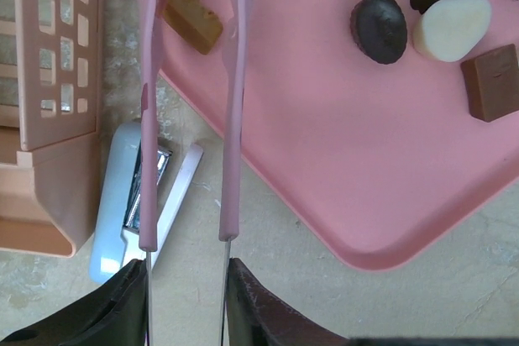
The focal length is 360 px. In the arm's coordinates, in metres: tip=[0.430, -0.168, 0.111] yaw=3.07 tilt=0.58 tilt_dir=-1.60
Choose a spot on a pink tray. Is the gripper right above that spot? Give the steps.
Pink tray: at (349, 168)
Spot straight below the gripper: (198, 208)
Error right in the image: about 0.094 m
Error up in the image: about 0.028 m
Image right, in the arm's axes = (cos(yaw), sin(yaw)) = (cos(3.07), sin(3.07)) = (-0.997, 0.072)
Image up, in the arm's axes = (-sin(yaw), cos(yaw)) = (-0.072, -0.997)
Move = error right * image right + error up * image up = 0.094 * (-0.997, 0.072) + 0.028 * (-0.072, -0.997) = (-0.096, -0.021) m
Goal = tip + move = (0.430, -0.168) + (-0.096, -0.021) = (0.334, -0.189) m
Distance to move = sqrt((-0.096)^2 + (-0.021)^2) = 0.098 m
Lined up (within 0.02 m)? 0.098 >= 0.02, so no
